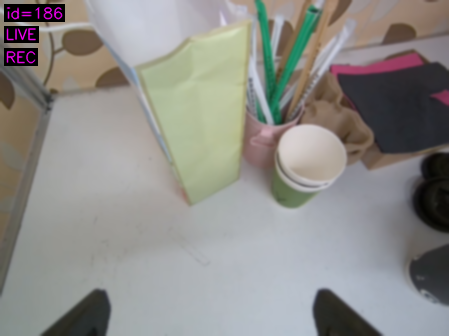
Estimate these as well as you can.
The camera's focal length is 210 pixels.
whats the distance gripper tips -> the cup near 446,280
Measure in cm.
34.3 cm.

